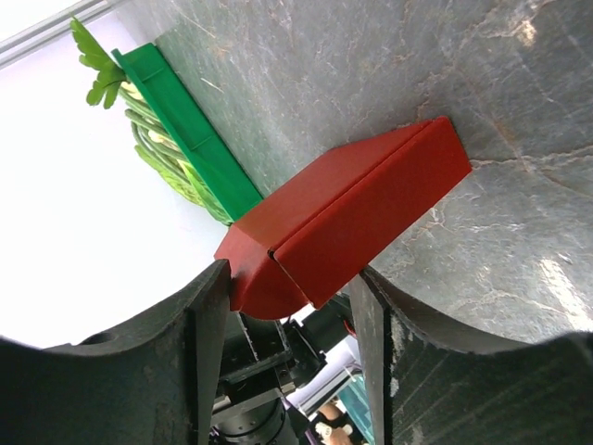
Camera-to-point (x=265, y=351) range?
A) 26 centimetres
B) 16 centimetres
C) 41 centimetres
D) 66 centimetres
A
Now determine: point (x=554, y=260) or point (x=201, y=363), which is farther from the camera?
A) point (x=201, y=363)
B) point (x=554, y=260)
B
Between point (x=510, y=253) and point (x=141, y=286), which is nearer the lens?
A) point (x=510, y=253)
B) point (x=141, y=286)
A
